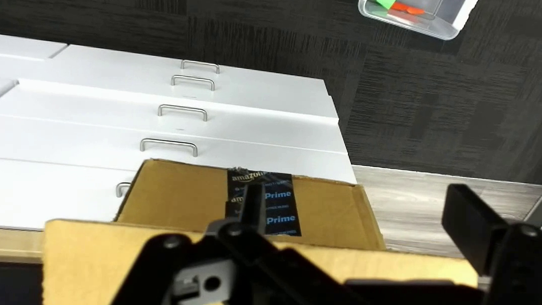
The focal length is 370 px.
Does the gap between the lens and the spot at pixel <242, 222> exceed 7.2 cm? Yes
Of the spot at pixel <81, 181> and the spot at pixel <314, 96>, which lies nearer to the camera? Going with the spot at pixel <81, 181>.
Measure the spot at pixel <242, 222> to the spot at pixel <505, 135>, straight line. (Unit: centimeters) I get 167.5 cm.
Let me know the depth of the spot at pixel <232, 79>. (Unit: centimeters) Somewhere near 109.1 cm.
Work out whether the spot at pixel <298, 123> or the spot at pixel <505, 135> is the more distant one. It's the spot at pixel <505, 135>.
